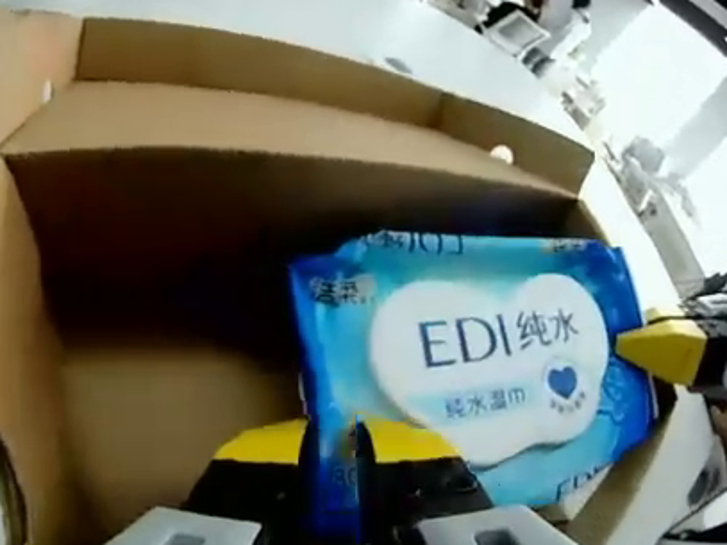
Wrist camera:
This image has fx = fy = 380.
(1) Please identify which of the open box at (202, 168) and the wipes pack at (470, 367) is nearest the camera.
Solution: the open box
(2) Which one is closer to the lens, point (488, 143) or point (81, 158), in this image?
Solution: point (81, 158)
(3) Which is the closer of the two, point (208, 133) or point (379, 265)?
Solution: point (208, 133)
